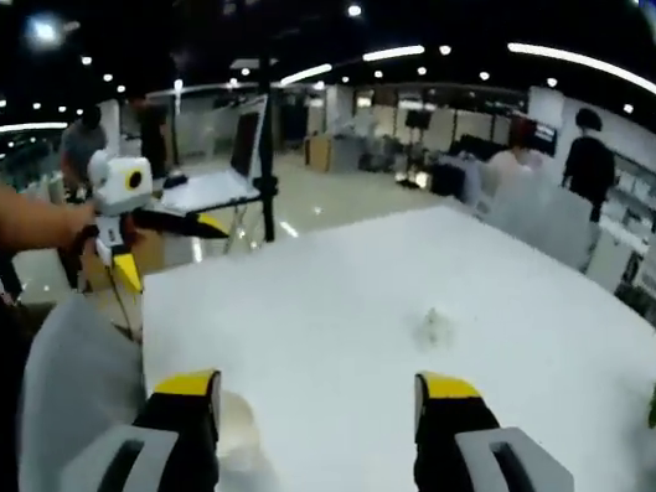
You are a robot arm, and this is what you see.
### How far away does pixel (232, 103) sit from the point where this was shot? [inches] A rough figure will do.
Maybe 215 in.

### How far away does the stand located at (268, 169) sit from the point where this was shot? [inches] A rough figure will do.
Maybe 30 in.

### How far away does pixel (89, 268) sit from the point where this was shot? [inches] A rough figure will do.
Maybe 56 in.

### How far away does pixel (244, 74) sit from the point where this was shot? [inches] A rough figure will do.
Maybe 205 in.

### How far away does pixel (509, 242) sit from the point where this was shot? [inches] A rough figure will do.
Maybe 33 in.

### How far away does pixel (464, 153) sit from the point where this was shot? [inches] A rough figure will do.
Maybe 164 in.

